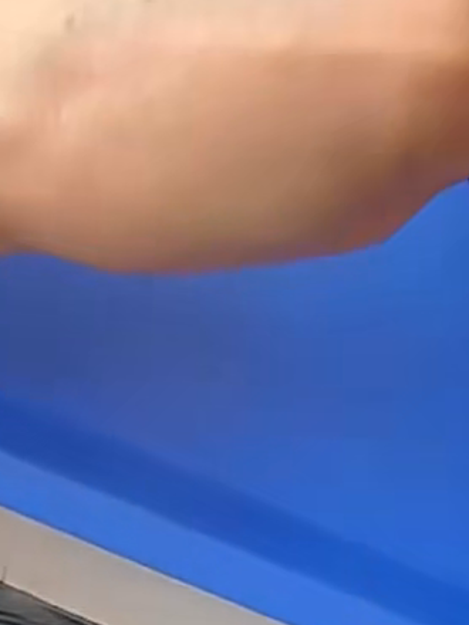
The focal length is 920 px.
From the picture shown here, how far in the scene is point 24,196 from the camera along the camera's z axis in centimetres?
13.4

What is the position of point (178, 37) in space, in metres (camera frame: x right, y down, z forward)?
(-0.007, -0.036, 0.117)

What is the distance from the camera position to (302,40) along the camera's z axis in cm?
11.0

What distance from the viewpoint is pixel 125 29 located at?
120 mm

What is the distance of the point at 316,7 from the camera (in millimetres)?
109

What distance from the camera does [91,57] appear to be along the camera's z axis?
123mm

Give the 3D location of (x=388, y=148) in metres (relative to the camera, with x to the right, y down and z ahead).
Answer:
(0.019, -0.020, 0.113)

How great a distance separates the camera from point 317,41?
0.358ft

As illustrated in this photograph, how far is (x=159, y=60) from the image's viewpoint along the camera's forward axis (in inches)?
4.69

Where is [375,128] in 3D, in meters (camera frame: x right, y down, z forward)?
(0.017, -0.022, 0.111)

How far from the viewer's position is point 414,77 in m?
0.11

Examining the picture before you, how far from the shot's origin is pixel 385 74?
107mm
